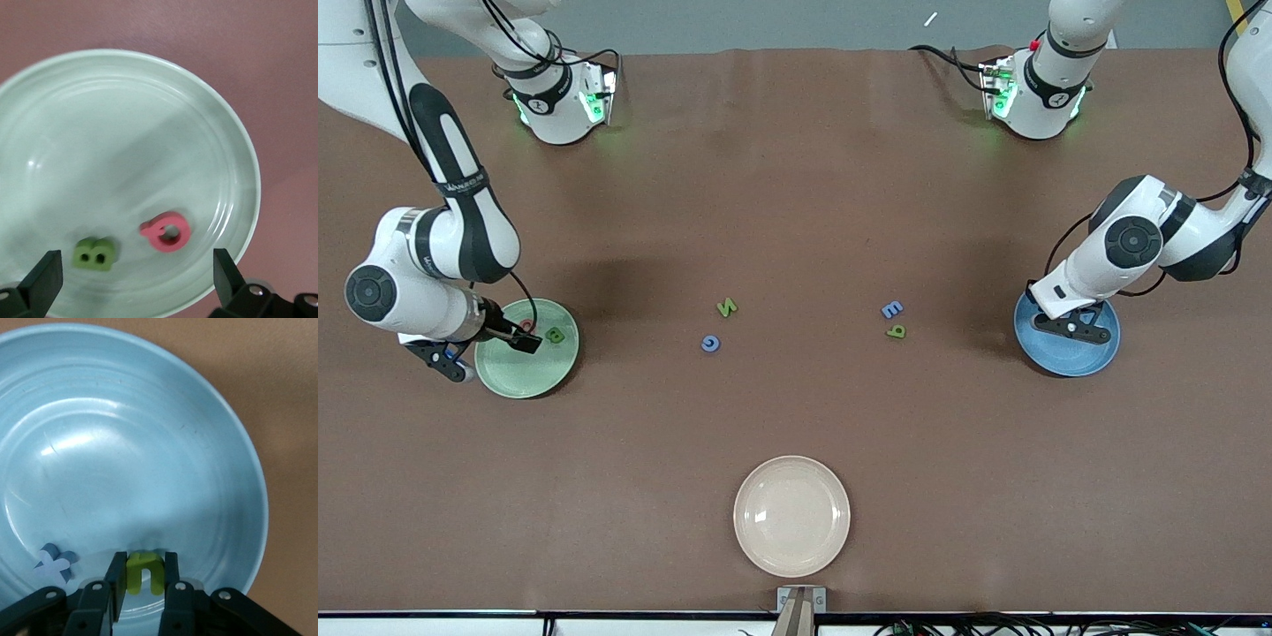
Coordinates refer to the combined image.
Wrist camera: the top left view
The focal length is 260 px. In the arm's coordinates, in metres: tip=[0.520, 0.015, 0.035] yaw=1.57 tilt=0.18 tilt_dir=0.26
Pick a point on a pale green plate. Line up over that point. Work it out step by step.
Pale green plate: pixel (106, 133)
Where the gripper would land: (137, 224)
Gap right in the image ≈ -0.019 m
Gap up in the image ≈ 0.071 m
Image right, in the arm's axes = (cos(yaw), sin(yaw)) = (cos(1.57), sin(1.57)) = (0.001, 1.000)
Image up, in the arm's axes = (-sin(yaw), cos(yaw)) = (-1.000, 0.001)
Move = gap right × image right + gap up × image up = -0.019 × (0.001, 1.000) + 0.071 × (-1.000, 0.001) = (-0.071, -0.019) m
Goal = tip + move = (0.520, 0.015) + (-0.071, -0.019) = (0.449, -0.004) m
Length of the move = √((-0.071)² + (-0.019)²) = 0.073 m
Lined up to begin with (within 0.02 m)? 0.073 ≥ 0.02, so no
